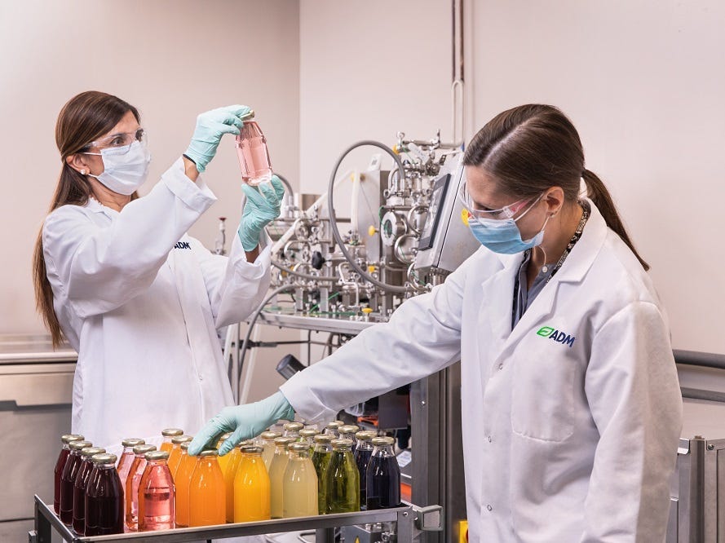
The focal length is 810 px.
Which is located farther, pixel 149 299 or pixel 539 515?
pixel 149 299

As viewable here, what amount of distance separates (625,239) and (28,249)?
123 inches

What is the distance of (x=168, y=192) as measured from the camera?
1.75m

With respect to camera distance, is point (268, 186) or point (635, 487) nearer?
point (635, 487)

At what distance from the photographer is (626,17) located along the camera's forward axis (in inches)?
100

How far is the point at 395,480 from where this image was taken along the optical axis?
1.39 m

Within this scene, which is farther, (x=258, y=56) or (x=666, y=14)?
(x=258, y=56)

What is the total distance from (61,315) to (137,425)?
0.37 m

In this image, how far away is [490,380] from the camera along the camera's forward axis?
133 cm

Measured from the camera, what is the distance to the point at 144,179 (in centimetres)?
203

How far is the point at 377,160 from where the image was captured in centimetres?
292

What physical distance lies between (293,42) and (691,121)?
108 inches

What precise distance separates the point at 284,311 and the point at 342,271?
0.38 m

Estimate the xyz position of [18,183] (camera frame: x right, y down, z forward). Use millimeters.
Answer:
(-1608, -410, 3768)

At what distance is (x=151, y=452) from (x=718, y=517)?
1.12 m

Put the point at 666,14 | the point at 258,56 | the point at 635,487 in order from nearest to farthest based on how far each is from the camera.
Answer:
1. the point at 635,487
2. the point at 666,14
3. the point at 258,56

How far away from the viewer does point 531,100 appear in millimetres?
2941

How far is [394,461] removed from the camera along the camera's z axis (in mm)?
1385

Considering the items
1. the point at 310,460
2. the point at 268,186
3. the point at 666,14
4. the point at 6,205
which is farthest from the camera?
the point at 6,205

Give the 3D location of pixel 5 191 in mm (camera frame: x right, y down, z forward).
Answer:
(-1659, -373, 3744)

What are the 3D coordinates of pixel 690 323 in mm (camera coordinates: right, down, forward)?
(948, 150, 2332)

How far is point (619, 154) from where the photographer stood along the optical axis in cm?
256

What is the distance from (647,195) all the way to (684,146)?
0.18 metres
